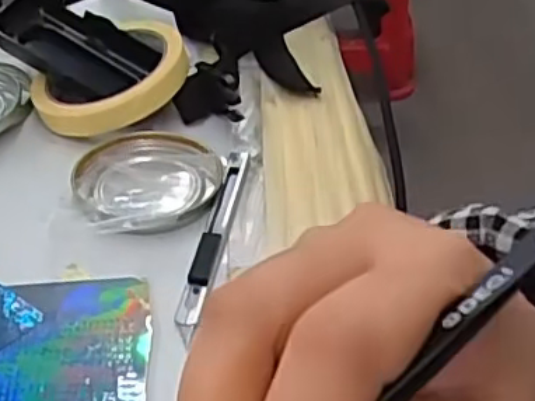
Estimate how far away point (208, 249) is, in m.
0.392
